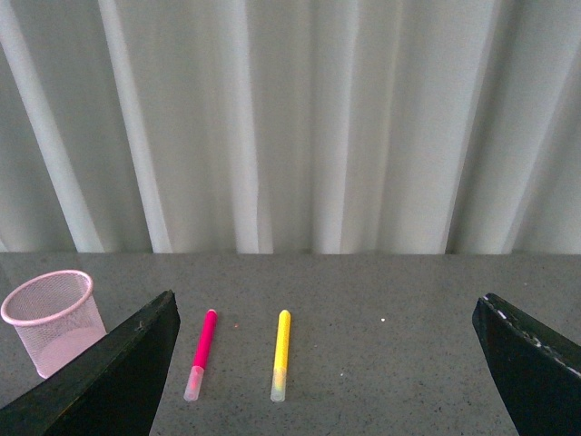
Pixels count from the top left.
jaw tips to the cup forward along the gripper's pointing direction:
20.4 cm
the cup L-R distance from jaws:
Left by 24.2 cm
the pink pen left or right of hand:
Left
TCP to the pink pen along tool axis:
20.7 cm
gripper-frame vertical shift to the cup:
Down by 22.3 cm
